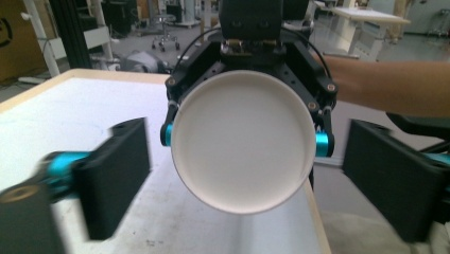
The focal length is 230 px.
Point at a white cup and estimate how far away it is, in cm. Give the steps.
Pixel: (242, 141)
Endpoints: (171, 142), (314, 142)
Size in pixels = 314 - 171 = 143 px
Actual size ~ 5.5 cm
Depth = focal length * actual size / size in pixels = 230 * 5.5 / 143 = 8.8 cm
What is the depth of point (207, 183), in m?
0.090
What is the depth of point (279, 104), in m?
0.089
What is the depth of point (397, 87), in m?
0.272
